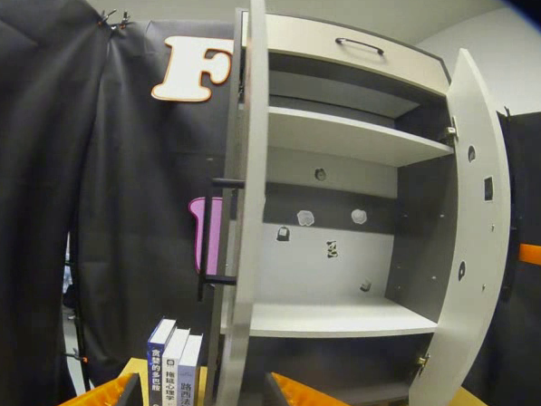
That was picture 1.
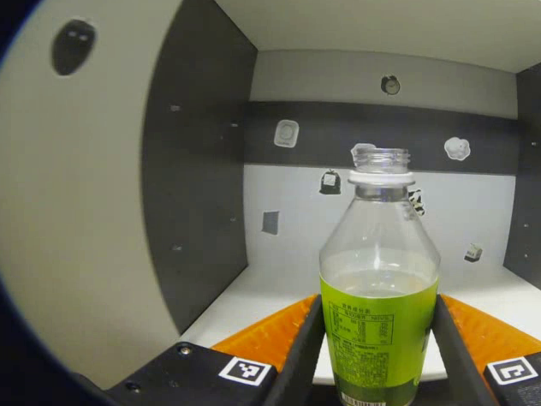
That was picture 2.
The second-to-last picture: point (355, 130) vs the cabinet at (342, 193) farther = the cabinet at (342, 193)
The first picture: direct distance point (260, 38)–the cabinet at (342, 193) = 0.608 m
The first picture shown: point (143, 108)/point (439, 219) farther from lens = point (143, 108)
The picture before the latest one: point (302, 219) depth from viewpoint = 0.767 m
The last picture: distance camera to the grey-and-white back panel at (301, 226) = 0.458 m
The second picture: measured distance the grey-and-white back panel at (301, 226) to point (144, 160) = 0.296 m
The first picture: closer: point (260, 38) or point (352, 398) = point (260, 38)
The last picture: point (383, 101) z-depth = 0.384 m
